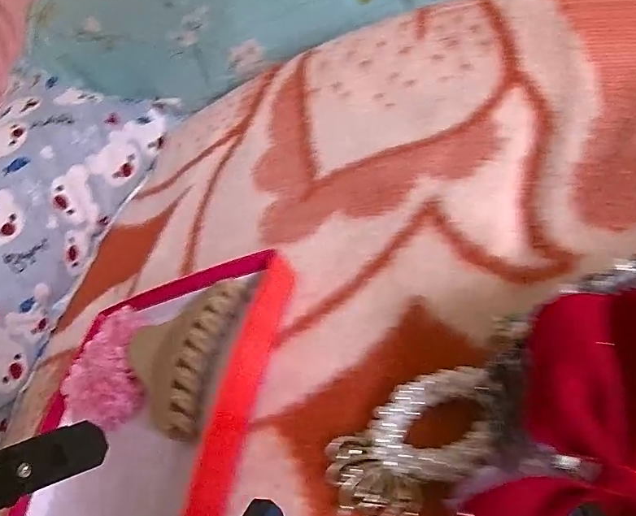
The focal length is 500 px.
Input: Tell me the distance from the viewpoint to the spot at <577, 441>. Use inches. Leave out the unit.
Output: 5.3
Input: Depth estimate for the spot at <619, 139>, please. Use inches. Leave out the unit.
Output: 10.6
Input: Is the spot at <33, 400> farther from the camera than the spot at <420, 57>, or is it the other way around?
Output: spot at <33, 400>
Input: Which is closer to where the photo was taken from, the spot at <249, 39> or the spot at <409, 157>?
Output: spot at <409, 157>
Input: what is distance of the spot at <503, 322> to the camera
Use inches. Leave out the unit.
Output: 9.5
Input: Tell me how far it is between the spot at <420, 57> and the spot at <619, 139>. Use inches. Leave out the unit.
Output: 7.5
Input: Estimate the real-world distance between the spot at <249, 39> and the spot at <577, 441>. Use inches. Leave out the unit.
Output: 20.6
